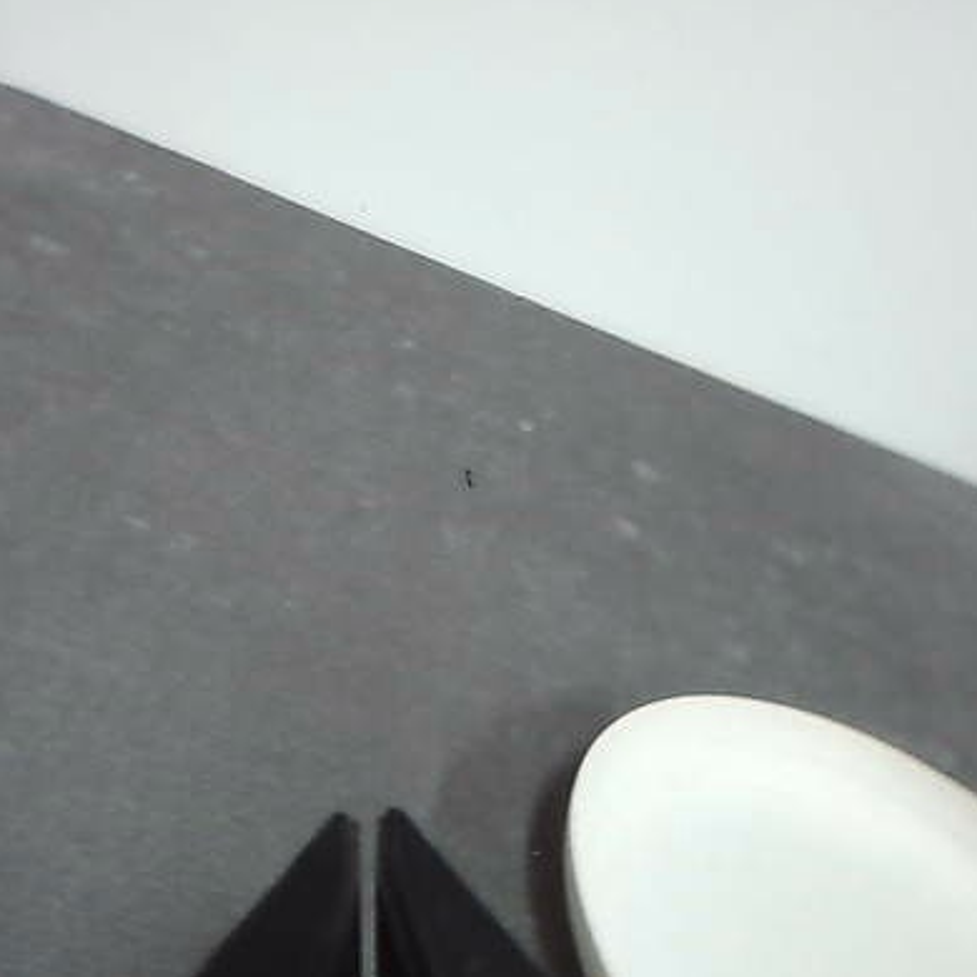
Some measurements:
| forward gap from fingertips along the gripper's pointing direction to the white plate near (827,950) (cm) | 15.8 |
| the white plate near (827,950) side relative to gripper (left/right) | right |
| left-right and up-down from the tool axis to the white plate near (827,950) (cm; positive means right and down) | 12.7, 14.0 |
